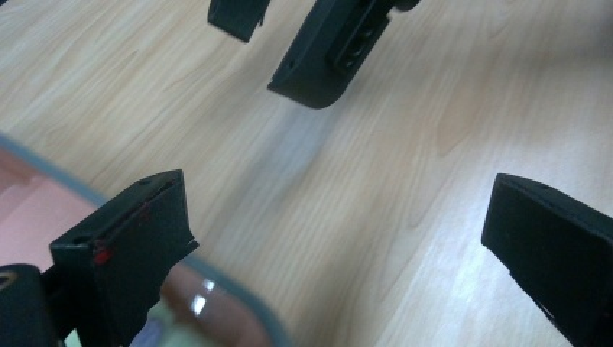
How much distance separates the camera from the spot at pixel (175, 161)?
23.7 cm

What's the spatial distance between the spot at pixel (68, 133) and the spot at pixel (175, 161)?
10.2 cm

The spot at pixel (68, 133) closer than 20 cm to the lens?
no

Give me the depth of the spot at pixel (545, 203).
7.2 cm

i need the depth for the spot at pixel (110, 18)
31.7 cm

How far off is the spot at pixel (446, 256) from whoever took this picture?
19.2 cm

